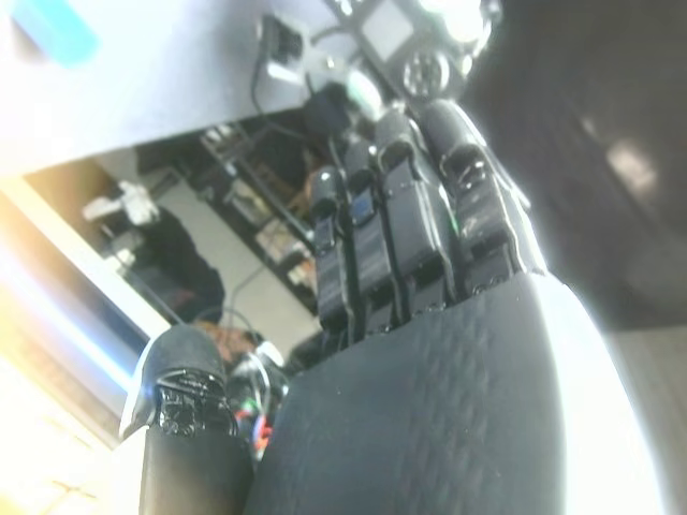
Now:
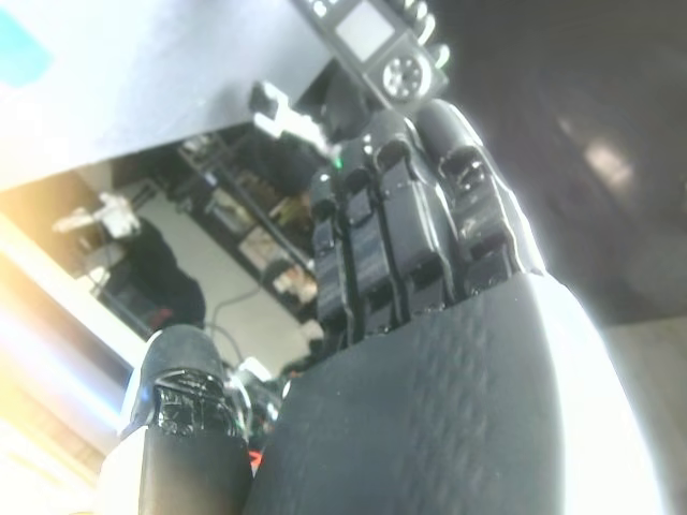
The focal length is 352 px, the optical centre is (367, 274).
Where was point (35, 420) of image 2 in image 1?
[60, 391]
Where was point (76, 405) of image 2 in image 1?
[99, 379]
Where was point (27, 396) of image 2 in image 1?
[53, 368]
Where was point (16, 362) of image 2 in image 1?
[44, 335]
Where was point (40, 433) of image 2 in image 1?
[64, 405]
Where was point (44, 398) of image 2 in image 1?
[69, 371]
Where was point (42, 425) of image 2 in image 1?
[66, 397]
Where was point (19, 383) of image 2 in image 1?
[46, 356]
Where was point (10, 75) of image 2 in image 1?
[58, 56]
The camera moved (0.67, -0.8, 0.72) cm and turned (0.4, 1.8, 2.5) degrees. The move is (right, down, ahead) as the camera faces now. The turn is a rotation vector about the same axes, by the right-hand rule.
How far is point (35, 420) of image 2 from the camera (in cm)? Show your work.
Match in image 1: (60, 391)
Lens distortion: too large to triangulate
Depth by eye ≈ 38.6 cm
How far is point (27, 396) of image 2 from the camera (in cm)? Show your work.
Match in image 1: (53, 368)
Lens distortion: too large to triangulate
Depth by eye ≈ 39.1 cm
